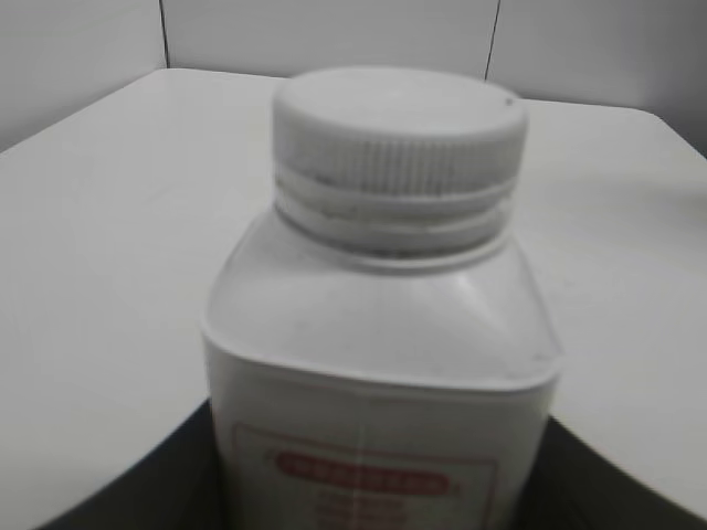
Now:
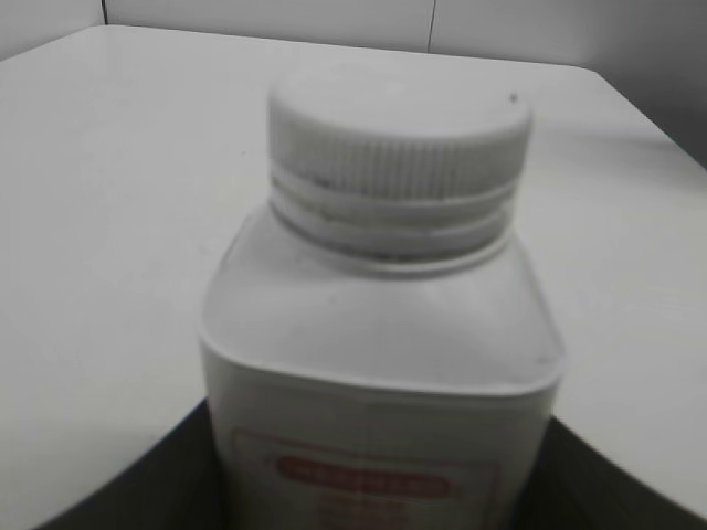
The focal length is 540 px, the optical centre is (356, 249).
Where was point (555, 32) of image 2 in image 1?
[614, 75]
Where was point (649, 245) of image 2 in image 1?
out of view
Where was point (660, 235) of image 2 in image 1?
out of view
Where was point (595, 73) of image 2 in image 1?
[657, 117]
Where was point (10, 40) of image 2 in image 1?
[83, 87]
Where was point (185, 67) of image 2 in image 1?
[248, 116]
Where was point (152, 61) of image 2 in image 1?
[218, 109]
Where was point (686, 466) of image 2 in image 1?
out of view
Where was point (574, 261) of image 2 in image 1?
[656, 339]
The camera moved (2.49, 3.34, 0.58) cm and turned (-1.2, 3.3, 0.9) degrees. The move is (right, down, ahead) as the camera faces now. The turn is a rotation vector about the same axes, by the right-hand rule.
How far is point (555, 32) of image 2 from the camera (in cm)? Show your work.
In image 1: (614, 75)
Lens distortion: small
Without the rotation = (614, 75) rotated by (1.2, -3.3, -0.9) degrees = (576, 63)
Disparity in y = 63 − 32 = 31 px
Pixels from centre = 63 − 249 = -186 px
Depth = (focal length × move down − pixels from centre × move ahead) / disparity = (540 × 3.34 − (-186) × 0.58) / 31 = (1803.6 − (-107.88)) / 31 = 1911.48 / 31 = 61.7 cm
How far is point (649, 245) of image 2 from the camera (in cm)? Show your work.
In image 1: out of view, so can't triangulate
Depth by eye ≈ 32.0 cm
